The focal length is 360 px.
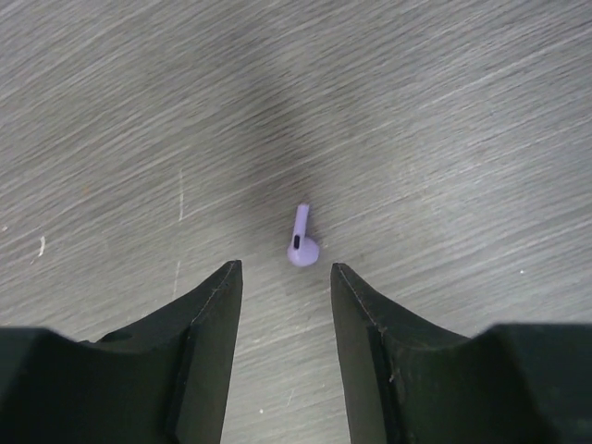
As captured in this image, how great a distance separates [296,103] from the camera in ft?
0.587

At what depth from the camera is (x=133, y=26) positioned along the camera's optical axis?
0.174 meters

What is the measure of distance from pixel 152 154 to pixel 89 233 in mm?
61

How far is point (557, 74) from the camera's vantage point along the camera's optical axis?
16.7 centimetres

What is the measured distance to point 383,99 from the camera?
0.576 feet

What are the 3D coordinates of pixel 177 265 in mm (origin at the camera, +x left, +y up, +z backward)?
(65, -23, -209)

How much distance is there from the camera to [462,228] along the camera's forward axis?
19.2cm

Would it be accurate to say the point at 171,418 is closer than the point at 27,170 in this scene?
Yes

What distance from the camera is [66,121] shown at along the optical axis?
189mm

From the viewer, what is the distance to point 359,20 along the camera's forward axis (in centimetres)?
16.7

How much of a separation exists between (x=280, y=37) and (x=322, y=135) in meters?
0.050

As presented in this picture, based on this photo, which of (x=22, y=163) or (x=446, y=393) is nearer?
(x=446, y=393)

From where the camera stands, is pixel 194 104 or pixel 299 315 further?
pixel 299 315

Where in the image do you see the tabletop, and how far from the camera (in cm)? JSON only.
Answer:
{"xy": [444, 111], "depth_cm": 17.5}

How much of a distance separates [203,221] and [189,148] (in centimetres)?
4.0

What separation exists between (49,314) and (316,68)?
215 mm

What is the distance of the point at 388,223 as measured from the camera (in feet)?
0.634

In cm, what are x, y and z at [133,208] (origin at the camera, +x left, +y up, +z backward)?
(8.7, 1.0, -20.0)
